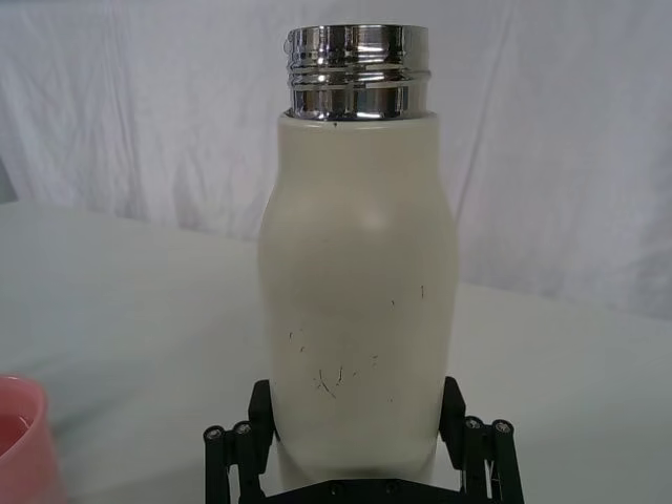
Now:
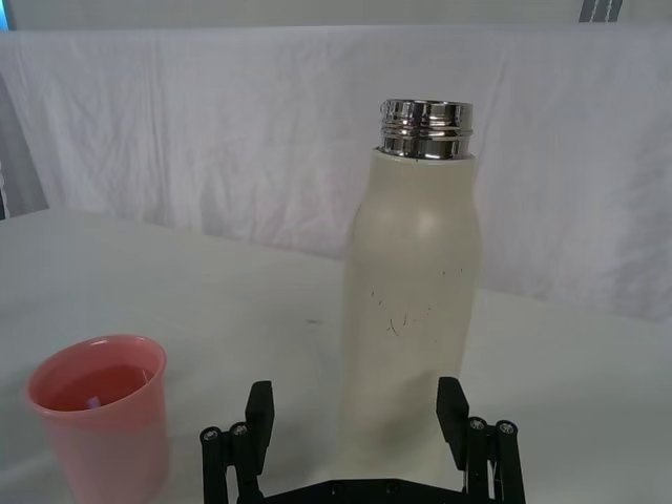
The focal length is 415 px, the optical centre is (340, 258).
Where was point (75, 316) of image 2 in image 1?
[11, 326]
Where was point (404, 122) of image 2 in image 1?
[319, 61]
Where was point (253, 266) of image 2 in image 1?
[226, 262]
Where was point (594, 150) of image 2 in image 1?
[615, 122]
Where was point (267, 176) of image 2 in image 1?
[242, 161]
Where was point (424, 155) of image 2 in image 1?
[355, 115]
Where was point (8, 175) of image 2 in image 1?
out of view
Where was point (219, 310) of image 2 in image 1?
[179, 316]
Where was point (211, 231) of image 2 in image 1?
[186, 223]
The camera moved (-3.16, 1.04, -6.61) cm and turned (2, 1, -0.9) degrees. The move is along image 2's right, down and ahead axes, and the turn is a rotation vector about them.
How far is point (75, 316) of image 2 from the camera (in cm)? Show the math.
Same point in image 1: (11, 326)
Lens distortion: small
Corrected for the turn = (11, 326) rotated by (-2, -1, 0.9) degrees = (-4, 337)
Shift in x = -4 - 75 = -79 px
Pixels from centre = -4 - 340 = -344 px
Depth = (focal length · move right - pixels from centre · move ahead) / shift = (415 · (-3.16) - (-344) · (-6.61)) / (-79) = (-1311.4 - 2273.84) / (-79) = -3585.24 / (-79) = 45.4 cm
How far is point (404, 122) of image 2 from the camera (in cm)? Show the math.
Same point in image 1: (319, 61)
Lens distortion: small
Corrected for the turn = (319, 61) rotated by (-2, -1, 0.9) degrees = (315, 78)
Shift in x = 315 - 404 = -89 px
Pixels from centre = 315 - 340 = -25 px
Depth = (focal length · move right - pixels from centre · move ahead) / shift = (415 · (-3.16) - (-25) · (-6.61)) / (-89) = (-1311.4 - 165.25) / (-89) = -1476.65 / (-89) = 16.6 cm
